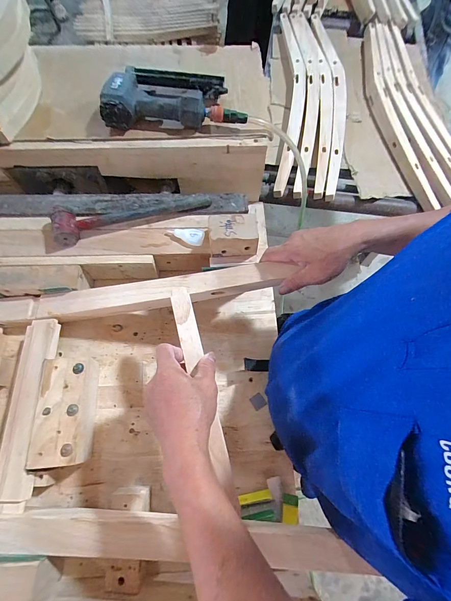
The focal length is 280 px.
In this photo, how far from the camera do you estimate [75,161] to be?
609 mm

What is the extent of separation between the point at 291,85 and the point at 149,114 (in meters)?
0.791

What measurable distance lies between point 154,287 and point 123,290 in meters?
0.063

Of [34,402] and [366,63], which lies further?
[366,63]

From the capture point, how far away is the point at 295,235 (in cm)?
41.9

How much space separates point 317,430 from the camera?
0.336 metres

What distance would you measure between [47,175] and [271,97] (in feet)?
2.910

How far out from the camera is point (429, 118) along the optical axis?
0.952 meters

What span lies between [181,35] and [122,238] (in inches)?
86.68

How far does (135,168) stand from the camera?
63.0cm

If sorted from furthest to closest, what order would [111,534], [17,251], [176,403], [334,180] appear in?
[334,180], [17,251], [111,534], [176,403]

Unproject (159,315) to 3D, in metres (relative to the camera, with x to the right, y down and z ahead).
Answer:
(-0.141, 0.031, 0.607)

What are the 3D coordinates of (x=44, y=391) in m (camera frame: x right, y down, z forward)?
(-0.309, 0.155, 0.485)

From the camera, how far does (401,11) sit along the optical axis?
1.227m

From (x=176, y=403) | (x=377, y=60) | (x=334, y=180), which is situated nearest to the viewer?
(x=176, y=403)

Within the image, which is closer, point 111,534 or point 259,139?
point 111,534

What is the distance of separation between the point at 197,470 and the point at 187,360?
0.157 meters

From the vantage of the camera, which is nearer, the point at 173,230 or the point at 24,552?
the point at 24,552

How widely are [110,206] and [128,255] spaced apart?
116 mm

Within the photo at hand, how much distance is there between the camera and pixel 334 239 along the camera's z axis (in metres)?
0.394

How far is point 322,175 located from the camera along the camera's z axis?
925mm

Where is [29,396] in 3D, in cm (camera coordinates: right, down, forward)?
(-34.1, 16.6, 49.4)

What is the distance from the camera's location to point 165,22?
189.6 centimetres
